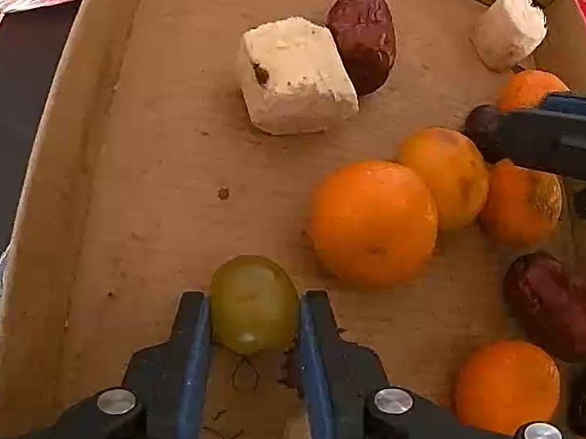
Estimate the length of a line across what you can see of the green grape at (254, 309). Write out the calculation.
Actual size: about 2.5 cm
Endpoints: (250, 255), (258, 354)
Size in pixels = sqrt((258 - 250)^2 + (354 - 255)^2) = 99 px
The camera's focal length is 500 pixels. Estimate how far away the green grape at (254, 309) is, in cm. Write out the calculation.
Depth = focal length * actual size / size in pixels = 500 * 2.5 / 99 = 12.6 cm
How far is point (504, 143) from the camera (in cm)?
14.2
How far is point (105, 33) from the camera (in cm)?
13.5
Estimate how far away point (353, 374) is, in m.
0.088
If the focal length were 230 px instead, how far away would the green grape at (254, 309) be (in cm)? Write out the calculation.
Depth = focal length * actual size / size in pixels = 230 * 2.5 / 99 = 5.8 cm
